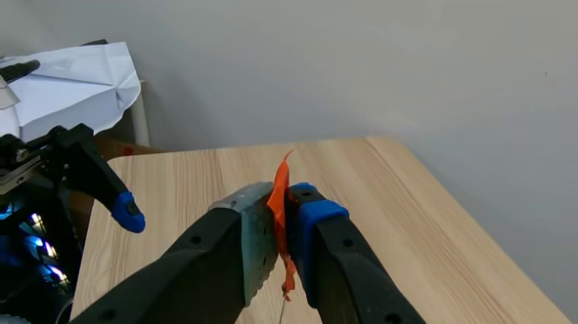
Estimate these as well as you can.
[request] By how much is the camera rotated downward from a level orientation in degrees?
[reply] 33
